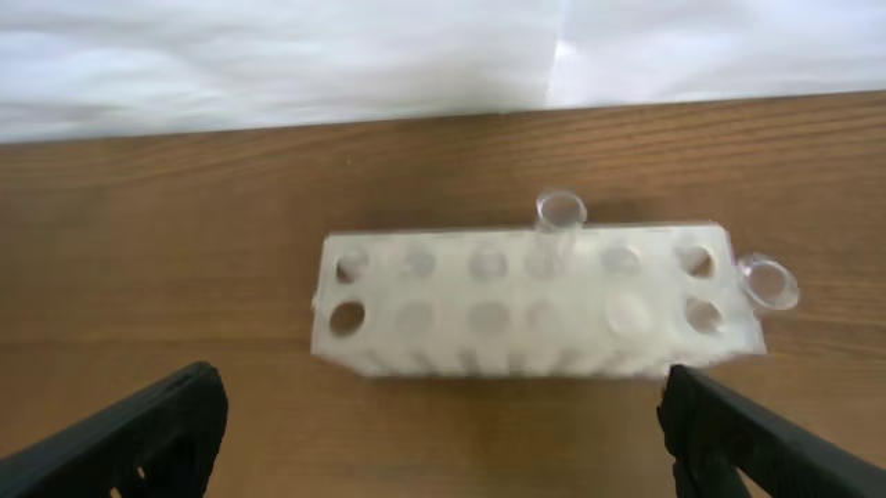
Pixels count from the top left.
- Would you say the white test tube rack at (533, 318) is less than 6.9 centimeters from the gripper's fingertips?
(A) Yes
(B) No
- B
